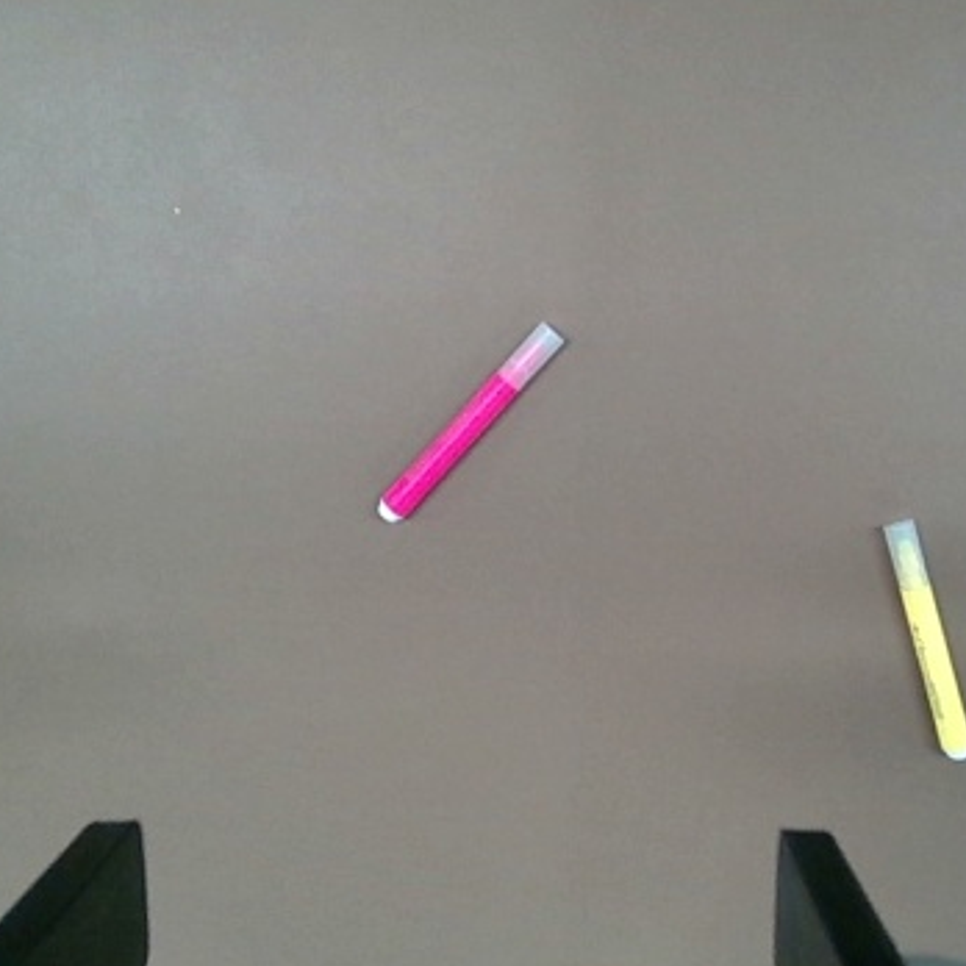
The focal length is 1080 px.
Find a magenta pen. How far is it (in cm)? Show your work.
Pixel: (509, 381)
Edges: (386, 517), (554, 329)
Size in pixels = √((554 − 386)² + (517 − 329)²) = 252 px
Actual size ≈ 13.3 cm
Depth = focal length × actual size / size in pixels = 1080 × 13.3 / 252 = 57.0 cm
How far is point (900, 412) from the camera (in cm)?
55.9
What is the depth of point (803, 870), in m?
0.135
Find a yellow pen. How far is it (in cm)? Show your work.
Pixel: (903, 534)
Edges: (899, 524), (959, 758)
Size in pixels = √((959 − 899)² + (758 − 524)²) = 242 px
Actual size ≈ 13.1 cm
Depth = focal length × actual size / size in pixels = 1080 × 13.1 / 242 = 58.5 cm
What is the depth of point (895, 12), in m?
0.534
